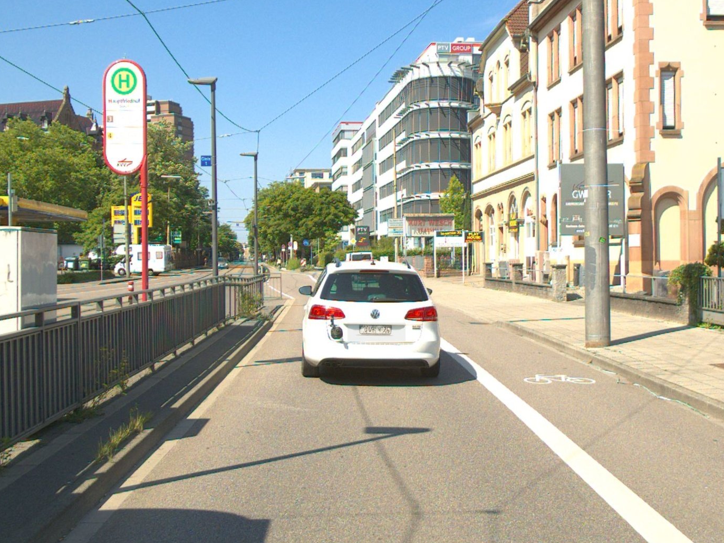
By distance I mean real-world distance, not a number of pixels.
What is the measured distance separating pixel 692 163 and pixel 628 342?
16464 millimetres

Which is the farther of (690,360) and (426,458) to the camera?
(690,360)

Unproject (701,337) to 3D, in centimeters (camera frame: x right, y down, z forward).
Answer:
(553, 102, 1377)

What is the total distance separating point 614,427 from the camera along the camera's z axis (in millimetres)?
7487

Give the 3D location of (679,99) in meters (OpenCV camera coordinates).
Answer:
(10.48, -5.39, 27.81)

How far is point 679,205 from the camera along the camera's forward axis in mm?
27921

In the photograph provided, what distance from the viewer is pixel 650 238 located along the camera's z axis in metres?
27.2

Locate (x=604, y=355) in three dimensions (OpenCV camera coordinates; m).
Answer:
(3.50, 1.15, 12.26)

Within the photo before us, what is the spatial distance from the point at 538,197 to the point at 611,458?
110ft

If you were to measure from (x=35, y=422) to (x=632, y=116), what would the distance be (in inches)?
984

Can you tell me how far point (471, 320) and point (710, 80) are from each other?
13.6 metres

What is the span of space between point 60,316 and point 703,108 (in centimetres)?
2551

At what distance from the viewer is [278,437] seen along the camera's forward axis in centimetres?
717

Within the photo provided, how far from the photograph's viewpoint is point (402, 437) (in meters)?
7.14

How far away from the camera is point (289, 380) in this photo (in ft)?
34.0

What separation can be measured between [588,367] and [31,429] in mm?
7895

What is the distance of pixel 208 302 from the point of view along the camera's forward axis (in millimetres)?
14330

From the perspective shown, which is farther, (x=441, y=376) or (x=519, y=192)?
(x=519, y=192)

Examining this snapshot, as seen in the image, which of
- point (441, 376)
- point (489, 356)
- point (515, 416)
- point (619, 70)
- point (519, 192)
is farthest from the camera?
point (519, 192)

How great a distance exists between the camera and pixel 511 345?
48.0 ft

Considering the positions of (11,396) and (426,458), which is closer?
(11,396)

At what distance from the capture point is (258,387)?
9.81 meters

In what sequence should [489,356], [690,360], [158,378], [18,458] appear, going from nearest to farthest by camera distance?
[18,458]
[158,378]
[690,360]
[489,356]
